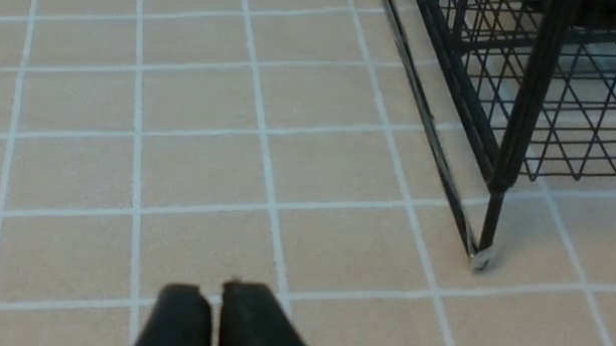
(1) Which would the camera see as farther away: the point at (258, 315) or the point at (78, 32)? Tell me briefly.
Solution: The point at (78, 32).
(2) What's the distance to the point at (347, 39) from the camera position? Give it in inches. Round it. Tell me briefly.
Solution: Its depth is about 16 in.
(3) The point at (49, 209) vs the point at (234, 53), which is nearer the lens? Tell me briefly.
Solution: The closer one is the point at (49, 209).
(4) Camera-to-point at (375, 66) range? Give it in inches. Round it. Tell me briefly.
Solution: 15 in or so.
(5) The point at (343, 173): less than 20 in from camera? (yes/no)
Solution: yes
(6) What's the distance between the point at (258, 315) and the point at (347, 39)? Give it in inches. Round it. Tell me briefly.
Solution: Around 12 in.
